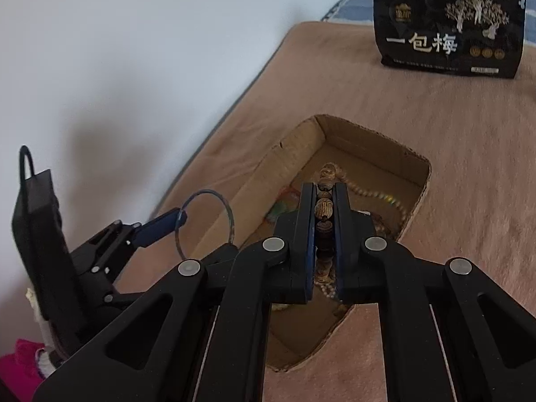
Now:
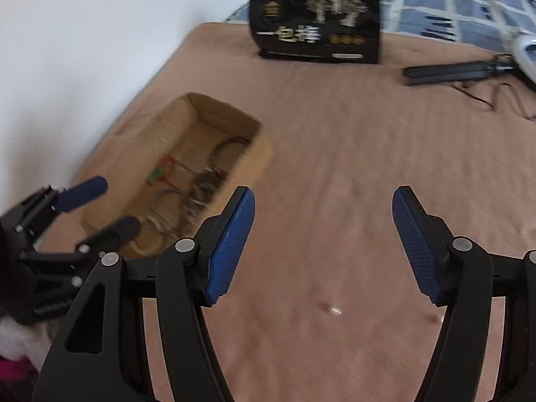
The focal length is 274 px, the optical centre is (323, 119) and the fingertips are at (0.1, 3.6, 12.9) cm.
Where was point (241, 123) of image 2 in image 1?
[388, 153]
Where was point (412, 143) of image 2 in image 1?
out of view
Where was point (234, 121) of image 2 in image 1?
[377, 149]
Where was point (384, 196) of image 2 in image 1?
out of view
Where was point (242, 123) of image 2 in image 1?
[389, 153]
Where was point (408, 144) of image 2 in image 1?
out of view
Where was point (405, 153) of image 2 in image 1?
out of view
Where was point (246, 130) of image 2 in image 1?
[393, 161]
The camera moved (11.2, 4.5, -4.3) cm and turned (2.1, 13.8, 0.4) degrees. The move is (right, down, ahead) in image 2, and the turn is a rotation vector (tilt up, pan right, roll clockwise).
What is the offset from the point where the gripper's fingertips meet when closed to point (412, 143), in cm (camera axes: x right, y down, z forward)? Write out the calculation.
Match in image 1: out of view, so can't triangulate
Depth by eye ≈ 34.4 cm
Right of the camera ≈ 11.6 cm
Down from the camera ≈ 3.1 cm
From the fingertips = (right, down, depth) − fingertips = (11.6, 3.1, 34.4) − (0.1, 3.6, 12.9) = (11.5, -0.5, 21.5) cm
If I closed now, would that point be between the fingertips? no
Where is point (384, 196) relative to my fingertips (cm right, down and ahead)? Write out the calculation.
Match in image 1: out of view, so can't triangulate
Depth by eye ≈ 30.0 cm
Right of the camera ≈ 6.9 cm
Down from the camera ≈ 8.8 cm
From the fingertips = (right, down, depth) − fingertips = (6.9, 8.8, 30.0) − (0.1, 3.6, 12.9) = (6.8, 5.2, 17.1) cm
If I closed now, would that point be between the fingertips? no
